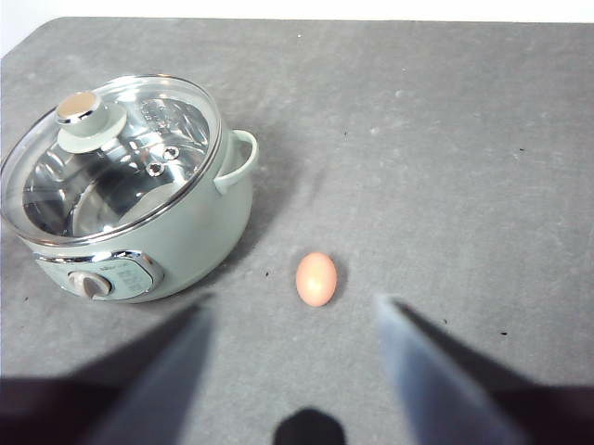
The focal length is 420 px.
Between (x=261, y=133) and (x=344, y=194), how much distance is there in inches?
6.84

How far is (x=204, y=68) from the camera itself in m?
0.730

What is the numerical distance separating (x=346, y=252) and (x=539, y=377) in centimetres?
21.4

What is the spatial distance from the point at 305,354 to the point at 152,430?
1.117 ft

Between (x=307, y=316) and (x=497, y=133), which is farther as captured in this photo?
(x=497, y=133)

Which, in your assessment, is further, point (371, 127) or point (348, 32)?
point (348, 32)

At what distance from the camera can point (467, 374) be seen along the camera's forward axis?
0.276ft

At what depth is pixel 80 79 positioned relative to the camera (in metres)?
0.773

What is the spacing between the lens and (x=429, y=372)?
0.095 meters

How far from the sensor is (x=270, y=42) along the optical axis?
0.745 metres

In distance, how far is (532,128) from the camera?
527 millimetres

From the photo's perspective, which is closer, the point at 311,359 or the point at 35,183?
the point at 311,359

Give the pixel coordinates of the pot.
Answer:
[139, 214]

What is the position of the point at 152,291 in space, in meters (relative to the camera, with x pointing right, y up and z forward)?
(-0.153, -0.071, 0.422)

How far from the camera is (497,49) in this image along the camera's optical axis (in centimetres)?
62.8

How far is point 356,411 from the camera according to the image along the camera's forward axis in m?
0.373

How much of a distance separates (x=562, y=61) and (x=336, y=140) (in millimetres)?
339

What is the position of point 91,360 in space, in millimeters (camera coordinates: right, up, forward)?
(-225, -147, 444)

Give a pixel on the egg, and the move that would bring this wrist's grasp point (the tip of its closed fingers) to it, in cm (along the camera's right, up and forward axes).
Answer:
(317, 277), offset (1.2, -2.7, 29.5)
